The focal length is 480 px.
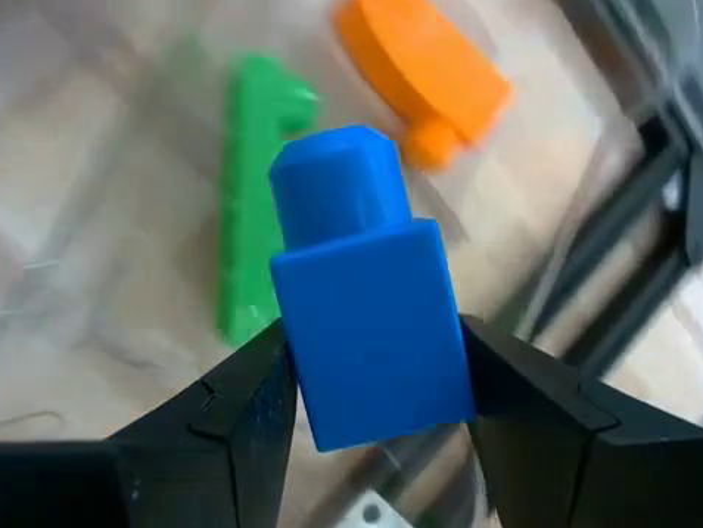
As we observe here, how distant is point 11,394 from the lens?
0.210m

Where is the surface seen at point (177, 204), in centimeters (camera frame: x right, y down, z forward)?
(-8.4, -2.9, 22.8)

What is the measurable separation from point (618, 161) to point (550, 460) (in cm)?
30.3

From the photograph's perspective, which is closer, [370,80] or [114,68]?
[114,68]

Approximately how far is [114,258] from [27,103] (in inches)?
3.03

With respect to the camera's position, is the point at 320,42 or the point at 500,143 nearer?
the point at 320,42

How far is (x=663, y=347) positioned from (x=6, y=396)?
0.380 metres

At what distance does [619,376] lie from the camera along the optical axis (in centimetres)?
31.1

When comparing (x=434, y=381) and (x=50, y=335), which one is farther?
(x=50, y=335)

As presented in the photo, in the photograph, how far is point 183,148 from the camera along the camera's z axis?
0.750 feet

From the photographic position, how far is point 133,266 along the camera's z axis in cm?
22.3

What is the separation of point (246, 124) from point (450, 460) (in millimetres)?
209

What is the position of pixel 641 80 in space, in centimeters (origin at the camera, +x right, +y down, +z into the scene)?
(18.4, -11.7, 30.7)

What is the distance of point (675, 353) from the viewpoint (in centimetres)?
32.8

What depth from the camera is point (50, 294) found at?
0.213 meters

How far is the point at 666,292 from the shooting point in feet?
1.025

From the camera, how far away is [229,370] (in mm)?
77

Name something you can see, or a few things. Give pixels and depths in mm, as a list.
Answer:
- blue brick (364, 314): 86 mm
- green brick (251, 192): 204 mm
